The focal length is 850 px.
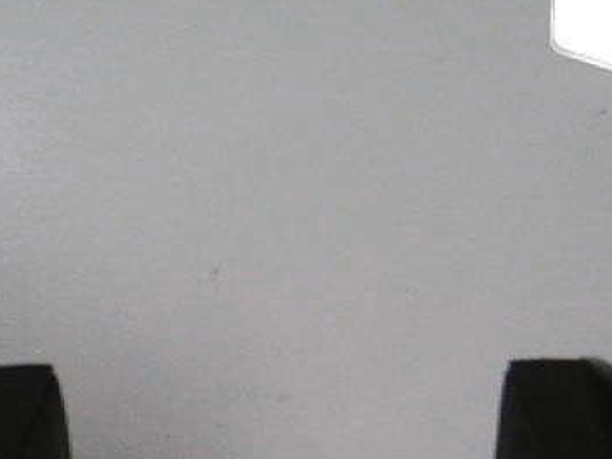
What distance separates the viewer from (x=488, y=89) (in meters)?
0.48

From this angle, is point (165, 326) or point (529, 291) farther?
point (529, 291)

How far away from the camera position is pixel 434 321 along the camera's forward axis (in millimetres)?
404

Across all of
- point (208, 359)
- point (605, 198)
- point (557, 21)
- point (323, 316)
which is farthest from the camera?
point (557, 21)

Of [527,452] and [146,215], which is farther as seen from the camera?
[146,215]

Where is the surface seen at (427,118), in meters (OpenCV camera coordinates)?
(0.065, -0.059, 0.459)

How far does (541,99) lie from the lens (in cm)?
48.7

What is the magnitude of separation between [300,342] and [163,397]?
2.59 inches

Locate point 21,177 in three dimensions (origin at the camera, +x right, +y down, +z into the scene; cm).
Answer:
(-12.9, -2.3, 38.0)

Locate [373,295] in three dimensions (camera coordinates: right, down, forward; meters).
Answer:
(0.031, 0.031, 0.402)

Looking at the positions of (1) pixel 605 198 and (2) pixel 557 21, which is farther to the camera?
(2) pixel 557 21

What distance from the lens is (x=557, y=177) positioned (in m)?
0.46

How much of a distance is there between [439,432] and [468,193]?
0.13 meters

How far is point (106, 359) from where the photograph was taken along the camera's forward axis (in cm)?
35.4

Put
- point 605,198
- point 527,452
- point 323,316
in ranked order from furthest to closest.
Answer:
1. point 605,198
2. point 323,316
3. point 527,452

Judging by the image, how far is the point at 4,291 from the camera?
355mm

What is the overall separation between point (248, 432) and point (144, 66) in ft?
0.62

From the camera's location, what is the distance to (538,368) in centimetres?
10.9

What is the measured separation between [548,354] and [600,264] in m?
0.06

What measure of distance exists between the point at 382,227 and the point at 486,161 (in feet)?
0.25

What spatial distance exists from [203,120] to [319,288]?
10.2 centimetres

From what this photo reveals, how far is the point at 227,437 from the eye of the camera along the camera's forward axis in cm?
35.4

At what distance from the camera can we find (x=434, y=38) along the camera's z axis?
487 millimetres
